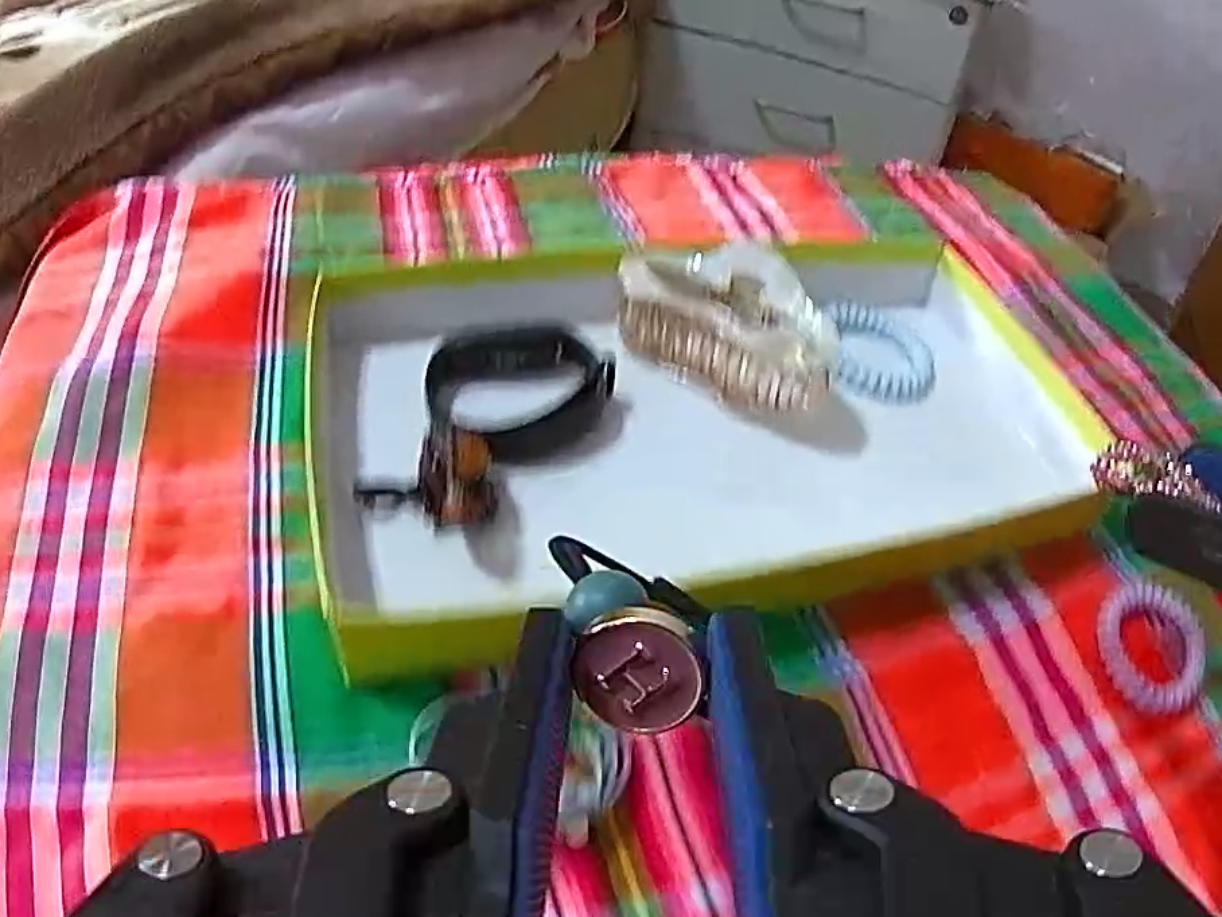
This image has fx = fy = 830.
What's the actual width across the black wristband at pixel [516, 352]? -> It's about 0.067 m across.
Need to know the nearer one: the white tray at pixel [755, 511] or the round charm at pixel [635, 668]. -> Pretty sure it's the round charm.
